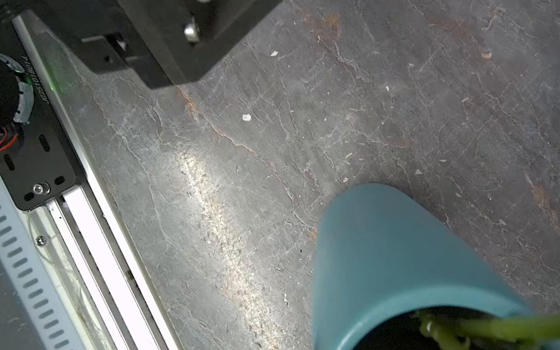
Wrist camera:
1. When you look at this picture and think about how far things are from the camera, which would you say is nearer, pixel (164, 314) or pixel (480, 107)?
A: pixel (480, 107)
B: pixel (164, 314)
A
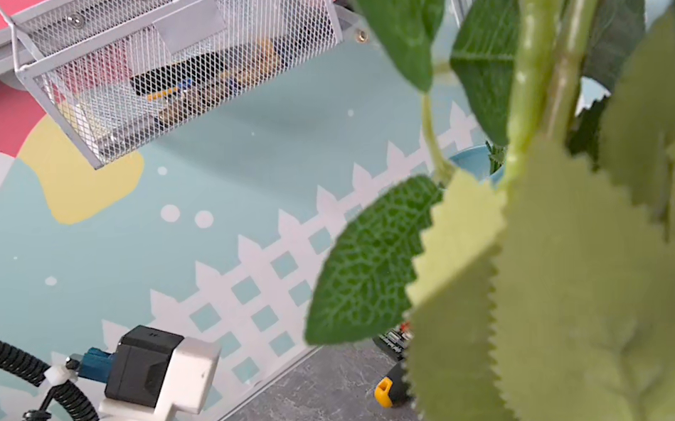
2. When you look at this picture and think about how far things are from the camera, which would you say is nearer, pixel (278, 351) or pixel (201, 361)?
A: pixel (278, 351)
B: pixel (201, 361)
B
